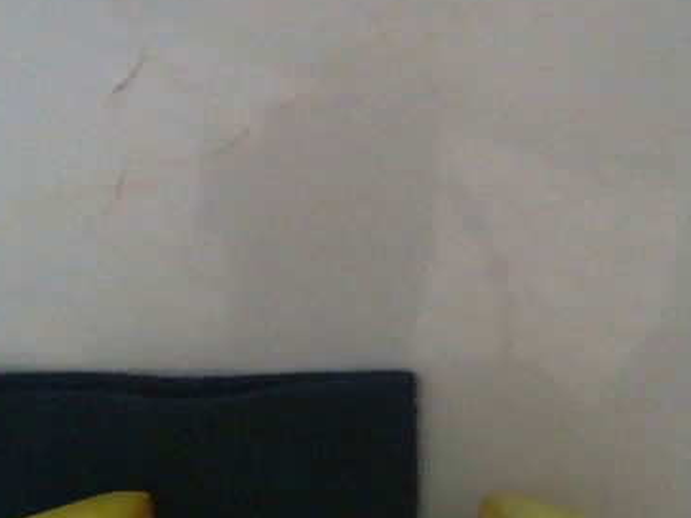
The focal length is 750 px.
<question>Depth to point (19, 414), please. (in mm) Return JSON.</question>
<answer>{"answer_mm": 92}</answer>
<question>How far away from the viewer does point (252, 448) sit in mm? Return JSON.</question>
<answer>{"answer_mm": 94}</answer>
<question>How far apart, point to point, are point (579, 294) and point (86, 480) in mm? Return JSON.</question>
<answer>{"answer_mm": 66}</answer>
<question>What's the camera's distance to point (160, 311) in mm? Return JSON.</question>
<answer>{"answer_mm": 92}</answer>
<question>What's the range from the camera to point (516, 387) in mm? Return JSON.</question>
<answer>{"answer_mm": 95}</answer>
<question>Depth estimate for point (579, 294), please. (in mm) Return JSON.</question>
<answer>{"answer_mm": 95}</answer>
